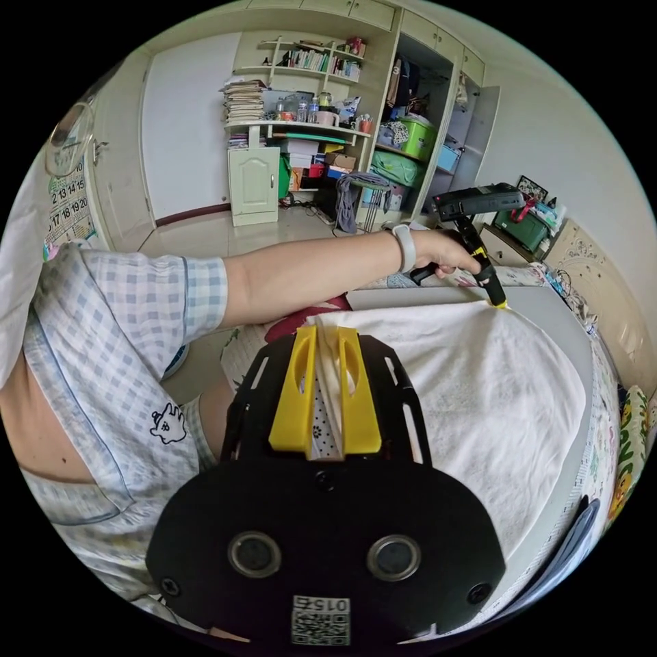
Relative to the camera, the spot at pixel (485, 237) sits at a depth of 141.6 cm.
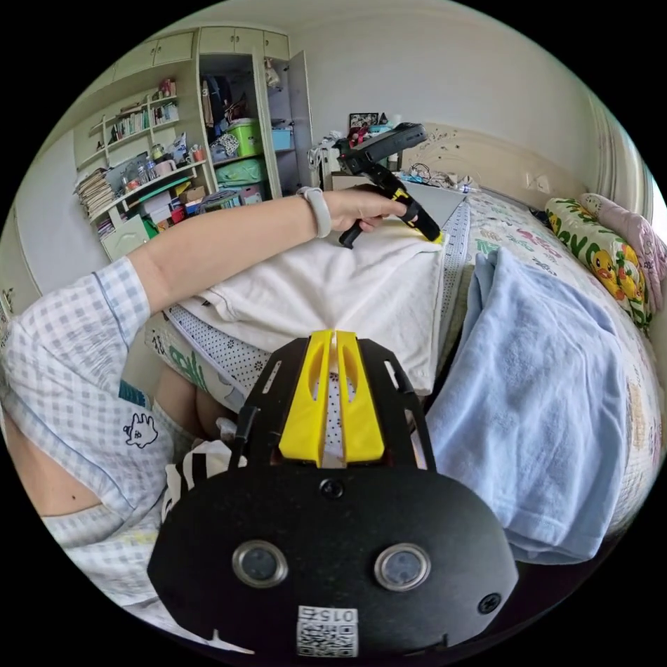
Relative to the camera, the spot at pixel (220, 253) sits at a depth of 22.2 cm.
